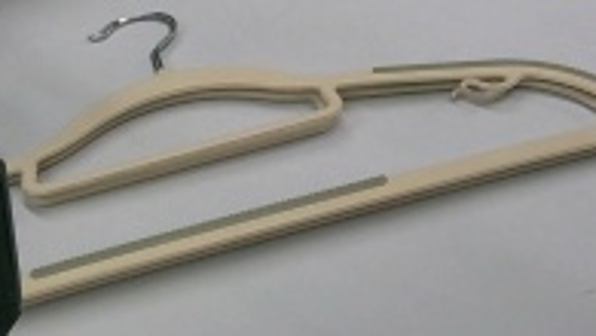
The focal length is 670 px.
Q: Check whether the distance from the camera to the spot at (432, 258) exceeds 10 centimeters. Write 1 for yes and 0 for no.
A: 1
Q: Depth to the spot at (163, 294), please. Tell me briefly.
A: About 25.8 centimeters from the camera.
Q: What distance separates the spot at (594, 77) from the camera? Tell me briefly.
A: About 34.0 centimeters.
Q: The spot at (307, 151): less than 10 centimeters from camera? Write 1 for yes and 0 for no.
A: 0
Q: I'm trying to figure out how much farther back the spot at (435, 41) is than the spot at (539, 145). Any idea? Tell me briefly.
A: It's 7.3 centimeters farther away.
